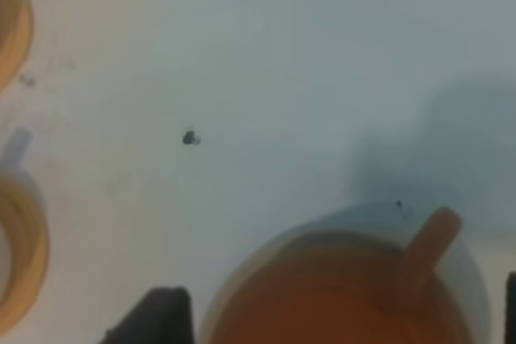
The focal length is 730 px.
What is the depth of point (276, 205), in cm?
30.1
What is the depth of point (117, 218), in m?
0.305
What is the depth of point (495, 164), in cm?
29.9
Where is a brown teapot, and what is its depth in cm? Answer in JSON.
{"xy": [344, 328], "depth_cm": 25.1}
